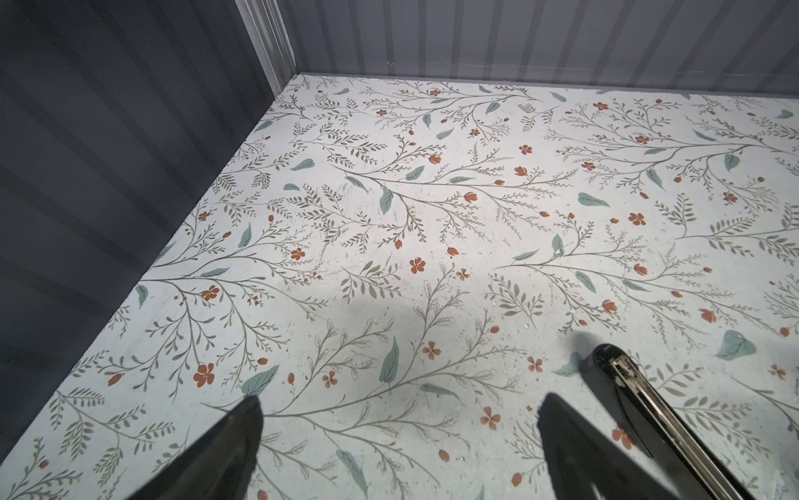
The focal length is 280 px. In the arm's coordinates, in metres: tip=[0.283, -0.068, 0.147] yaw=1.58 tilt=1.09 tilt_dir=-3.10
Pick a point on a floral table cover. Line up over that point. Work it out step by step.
Floral table cover: at (428, 235)
Going straight down, the gripper lands at: (409, 440)
Offset right in the picture: about 0.027 m
Offset up in the picture: about 0.174 m
Picture right, in the arm's axes = (cos(yaw), sin(yaw)) = (cos(1.58), sin(1.58)) = (-0.009, 1.000)
Picture up, in the arm's axes = (-sin(yaw), cos(yaw)) = (-1.000, -0.009)
Move = offset right * picture right + offset up * picture up = 0.027 * (-0.009, 1.000) + 0.174 * (-1.000, -0.009) = (-0.174, 0.025) m
Target = tip + move = (0.283, -0.068) + (-0.174, 0.025) = (0.109, -0.043) m
Distance to move = sqrt((-0.174)^2 + 0.025^2) = 0.176 m
Lined up to begin with (within 0.02 m)? 0.176 >= 0.02, so no
